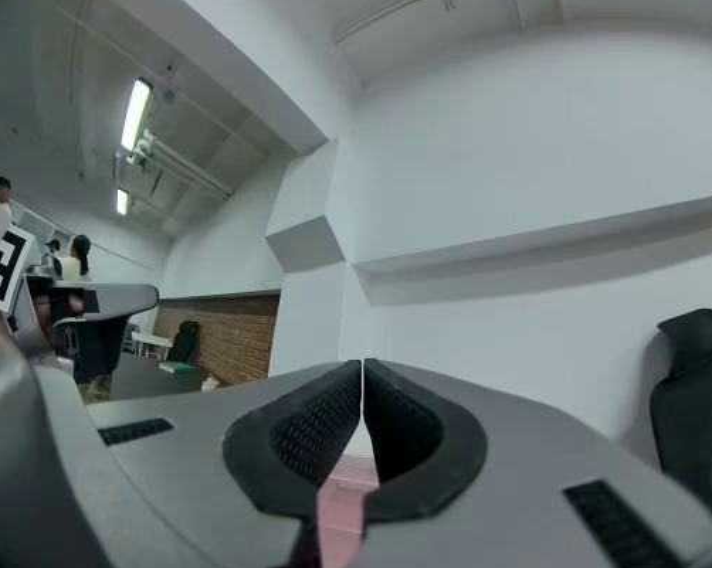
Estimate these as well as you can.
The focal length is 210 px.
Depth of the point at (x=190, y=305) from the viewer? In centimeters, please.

about 254 centimeters

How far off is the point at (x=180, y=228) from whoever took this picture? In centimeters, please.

about 412 centimeters

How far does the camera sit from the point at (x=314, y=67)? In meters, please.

about 0.87 meters

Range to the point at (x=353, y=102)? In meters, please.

about 1.22 meters

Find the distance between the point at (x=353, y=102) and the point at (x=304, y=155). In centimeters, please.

about 66 centimeters

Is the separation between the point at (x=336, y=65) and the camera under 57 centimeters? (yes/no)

no

